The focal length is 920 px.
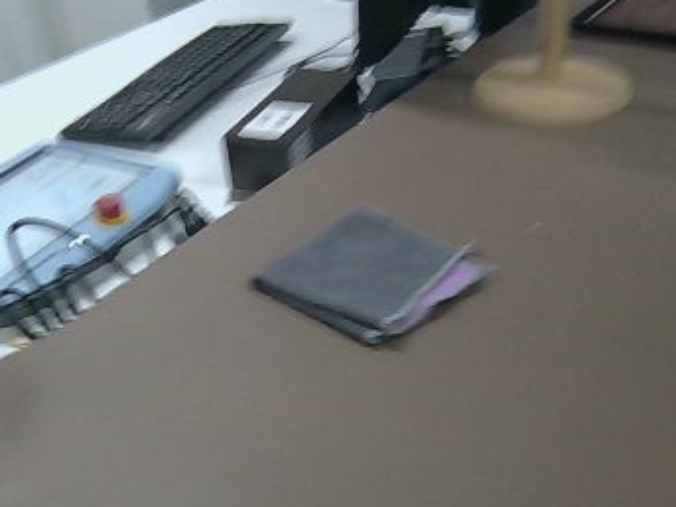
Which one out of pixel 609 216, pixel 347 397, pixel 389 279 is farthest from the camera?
pixel 609 216

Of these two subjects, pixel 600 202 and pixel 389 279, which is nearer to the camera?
pixel 389 279

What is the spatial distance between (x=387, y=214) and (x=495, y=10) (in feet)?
1.72

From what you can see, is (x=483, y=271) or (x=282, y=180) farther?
(x=282, y=180)

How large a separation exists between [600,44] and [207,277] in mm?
586

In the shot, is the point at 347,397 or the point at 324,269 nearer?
the point at 347,397

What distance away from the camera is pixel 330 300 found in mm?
622

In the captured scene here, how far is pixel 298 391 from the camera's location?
1.837 feet

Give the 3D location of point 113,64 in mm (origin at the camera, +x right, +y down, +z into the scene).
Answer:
(-341, -288, 1381)

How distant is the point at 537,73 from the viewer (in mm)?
952

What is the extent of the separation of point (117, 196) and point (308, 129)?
0.23 m

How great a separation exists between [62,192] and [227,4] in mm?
748

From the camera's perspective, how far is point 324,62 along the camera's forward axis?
1.31 m

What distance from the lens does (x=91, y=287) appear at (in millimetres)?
830

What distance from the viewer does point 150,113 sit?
45.24 inches

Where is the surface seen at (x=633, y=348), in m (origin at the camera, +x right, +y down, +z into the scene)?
(0.182, 0.059, 0.584)

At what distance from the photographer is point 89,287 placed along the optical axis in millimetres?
830

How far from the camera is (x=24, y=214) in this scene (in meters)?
0.93

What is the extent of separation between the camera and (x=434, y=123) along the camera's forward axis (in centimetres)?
89.1

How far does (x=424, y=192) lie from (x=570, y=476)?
329 mm

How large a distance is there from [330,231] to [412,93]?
306 mm

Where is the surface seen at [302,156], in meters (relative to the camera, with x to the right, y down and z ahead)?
(-0.039, -0.104, 0.998)

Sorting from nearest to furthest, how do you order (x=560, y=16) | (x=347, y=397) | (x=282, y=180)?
(x=347, y=397), (x=282, y=180), (x=560, y=16)
